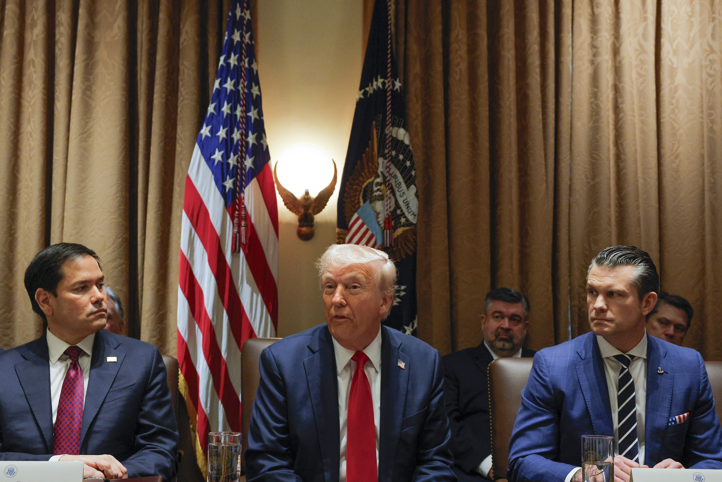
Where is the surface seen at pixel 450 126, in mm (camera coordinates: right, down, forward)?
(519, -660, 4174)

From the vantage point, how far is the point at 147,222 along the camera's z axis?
3.93 metres

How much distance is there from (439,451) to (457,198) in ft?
6.27

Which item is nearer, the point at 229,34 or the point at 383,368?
the point at 383,368

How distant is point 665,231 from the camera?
4293 millimetres

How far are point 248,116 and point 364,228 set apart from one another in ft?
2.96

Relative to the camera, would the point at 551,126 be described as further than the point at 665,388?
Yes

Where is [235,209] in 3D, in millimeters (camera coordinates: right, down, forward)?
(-680, -172, 3863)

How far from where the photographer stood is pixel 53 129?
4.05 metres

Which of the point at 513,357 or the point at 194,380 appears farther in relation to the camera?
the point at 194,380

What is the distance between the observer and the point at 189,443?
12.3ft

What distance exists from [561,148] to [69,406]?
9.97 ft

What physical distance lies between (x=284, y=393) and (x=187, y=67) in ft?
7.43

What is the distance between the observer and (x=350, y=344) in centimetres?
257

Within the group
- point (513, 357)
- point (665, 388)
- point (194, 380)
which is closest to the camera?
point (665, 388)

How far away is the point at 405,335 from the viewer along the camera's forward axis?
2.71 meters

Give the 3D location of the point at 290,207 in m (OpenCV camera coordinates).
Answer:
(-0.42, -0.20, 4.22)

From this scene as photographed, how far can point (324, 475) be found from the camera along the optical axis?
2.41 metres

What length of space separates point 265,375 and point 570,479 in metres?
1.07

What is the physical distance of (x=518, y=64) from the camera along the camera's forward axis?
4307 millimetres

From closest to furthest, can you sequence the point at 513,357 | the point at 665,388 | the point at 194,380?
the point at 665,388, the point at 513,357, the point at 194,380

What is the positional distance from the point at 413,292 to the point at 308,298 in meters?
0.68

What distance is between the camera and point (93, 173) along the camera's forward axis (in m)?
3.93
